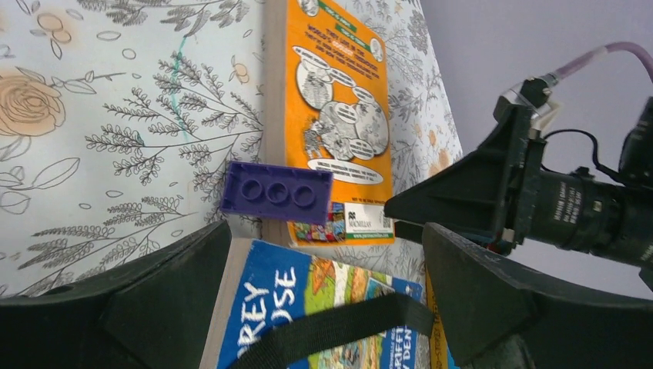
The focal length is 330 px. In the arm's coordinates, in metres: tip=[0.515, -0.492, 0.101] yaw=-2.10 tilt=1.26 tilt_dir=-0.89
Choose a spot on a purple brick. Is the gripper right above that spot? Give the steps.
Purple brick: at (276, 192)
Spot straight below the gripper: (260, 235)
Offset right in the picture ≈ 0.012 m
Offset up in the picture ≈ 0.027 m
Picture right, in the arm's axes = (cos(yaw), sin(yaw)) = (cos(-2.10), sin(-2.10)) = (-0.505, -0.863)
Picture up, in the arm's axes = (-sin(yaw), cos(yaw)) = (0.863, -0.505)
Move = offset right × picture right + offset up × picture up = 0.012 × (-0.505, -0.863) + 0.027 × (0.863, -0.505) = (0.017, -0.024) m
New position = tip + move = (0.515, -0.492) + (0.017, -0.024) = (0.532, -0.516) m
Distance to move = √(0.017² + (-0.024)²) = 0.029 m
Lined up (within 0.02 m)? 0.029 ≥ 0.02, so no
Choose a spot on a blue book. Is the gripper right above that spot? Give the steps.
Blue book: at (308, 300)
Spot straight below the gripper: (260, 235)
Offset right in the picture ≈ 0.045 m
Offset up in the picture ≈ -0.037 m
Picture right, in the arm's axes = (cos(yaw), sin(yaw)) = (cos(-2.10), sin(-2.10)) = (-0.505, -0.863)
Picture up, in the arm's axes = (-sin(yaw), cos(yaw)) = (0.863, -0.505)
Move = offset right × picture right + offset up × picture up = 0.045 × (-0.505, -0.863) + (-0.037) × (0.863, -0.505) = (-0.055, -0.020) m
New position = tip + move = (0.515, -0.492) + (-0.055, -0.020) = (0.460, -0.512) m
Distance to move = √((-0.055)² + (-0.020)²) = 0.059 m
Lined up (within 0.02 m)? 0.059 ≥ 0.02, so no
